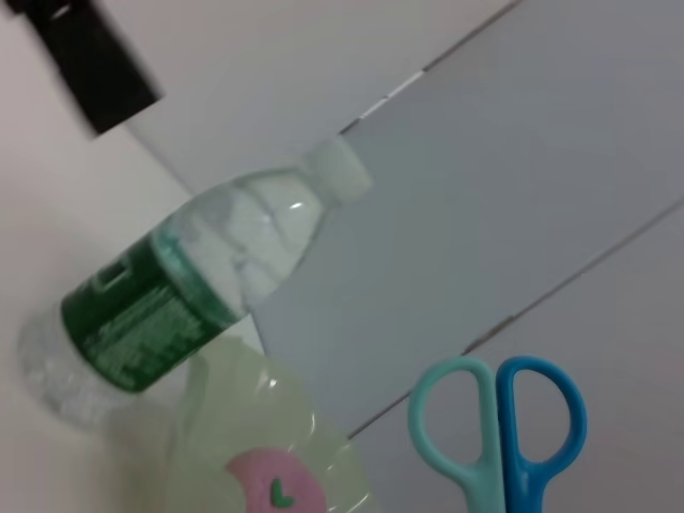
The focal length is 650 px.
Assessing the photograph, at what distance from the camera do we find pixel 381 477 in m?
0.497

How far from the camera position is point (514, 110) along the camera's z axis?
68.2 cm

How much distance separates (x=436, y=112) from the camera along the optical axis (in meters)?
0.753

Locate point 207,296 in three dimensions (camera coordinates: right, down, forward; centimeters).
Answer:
(-6.3, 1.7, 28.8)

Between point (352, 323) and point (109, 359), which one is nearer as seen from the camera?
point (109, 359)

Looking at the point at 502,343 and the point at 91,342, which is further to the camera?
the point at 502,343

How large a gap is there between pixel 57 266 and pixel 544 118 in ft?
1.554

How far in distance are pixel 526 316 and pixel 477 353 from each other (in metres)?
0.049

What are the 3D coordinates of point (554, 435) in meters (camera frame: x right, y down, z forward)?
(0.141, 0.122, 0.448)

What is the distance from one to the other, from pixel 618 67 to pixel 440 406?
1.248ft

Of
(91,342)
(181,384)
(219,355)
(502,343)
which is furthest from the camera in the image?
(502,343)

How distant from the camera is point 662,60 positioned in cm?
61.3

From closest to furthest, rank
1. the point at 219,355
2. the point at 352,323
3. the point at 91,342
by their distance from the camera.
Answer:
the point at 91,342 → the point at 219,355 → the point at 352,323

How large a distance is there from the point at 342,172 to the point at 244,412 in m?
0.190

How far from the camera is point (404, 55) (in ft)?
2.620

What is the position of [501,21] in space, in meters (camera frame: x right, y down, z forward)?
(0.186, -0.289, 0.797)

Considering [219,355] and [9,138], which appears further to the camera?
[9,138]

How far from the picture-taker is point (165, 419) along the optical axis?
1.266ft

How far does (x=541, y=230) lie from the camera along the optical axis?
22.19 inches

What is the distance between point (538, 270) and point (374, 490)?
0.721 feet

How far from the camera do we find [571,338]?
0.486 m

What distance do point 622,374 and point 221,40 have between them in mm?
539

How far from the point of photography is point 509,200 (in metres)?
0.606
